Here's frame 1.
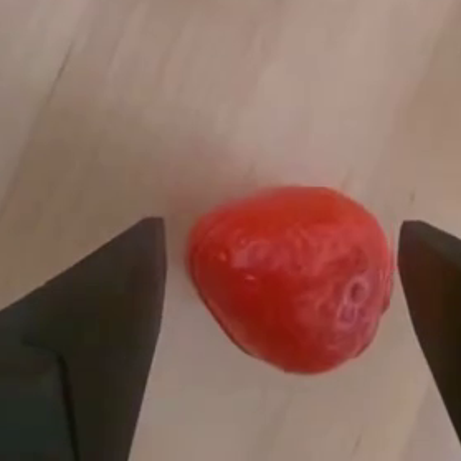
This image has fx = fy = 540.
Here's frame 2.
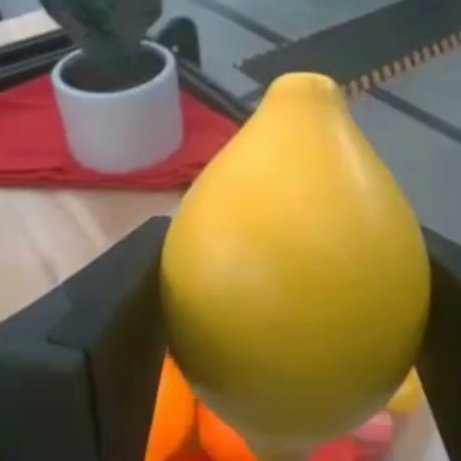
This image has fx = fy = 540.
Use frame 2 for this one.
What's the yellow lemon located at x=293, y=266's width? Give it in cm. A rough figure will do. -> Approx. 4 centimetres
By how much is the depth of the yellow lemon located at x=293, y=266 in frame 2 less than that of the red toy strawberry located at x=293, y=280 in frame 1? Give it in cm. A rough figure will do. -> 3 centimetres
